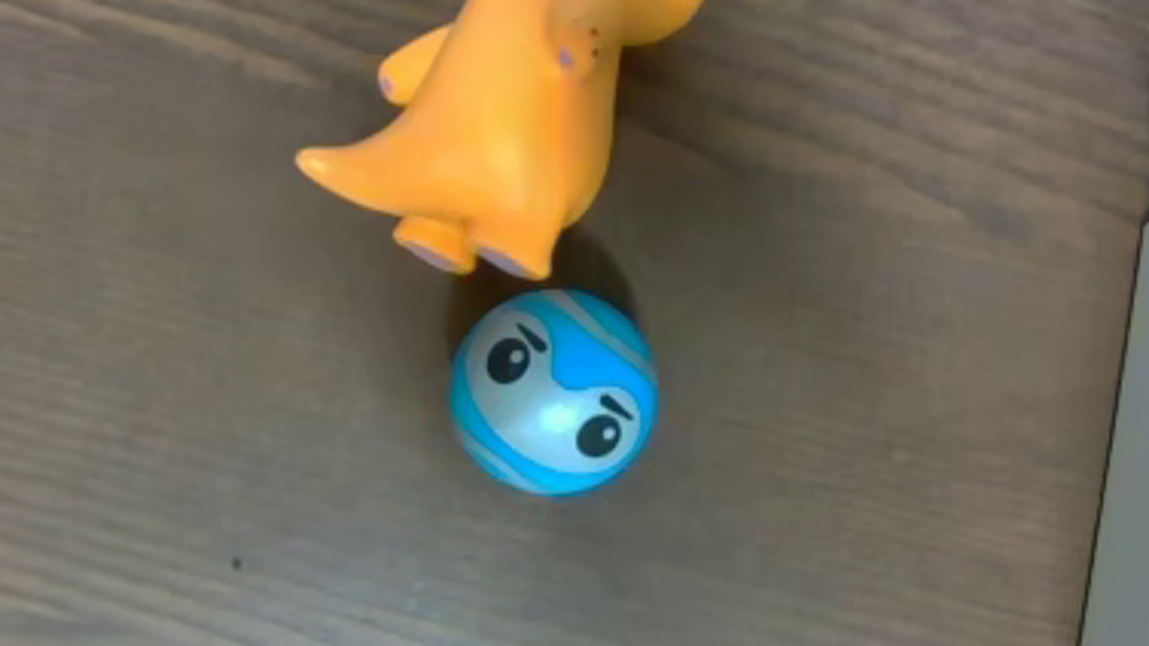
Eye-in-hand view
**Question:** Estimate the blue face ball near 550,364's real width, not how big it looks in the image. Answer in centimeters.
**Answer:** 5.4 cm.

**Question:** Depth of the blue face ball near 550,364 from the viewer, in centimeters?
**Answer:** 25.7 cm.

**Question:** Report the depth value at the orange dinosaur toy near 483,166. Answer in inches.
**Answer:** 10.4 in.

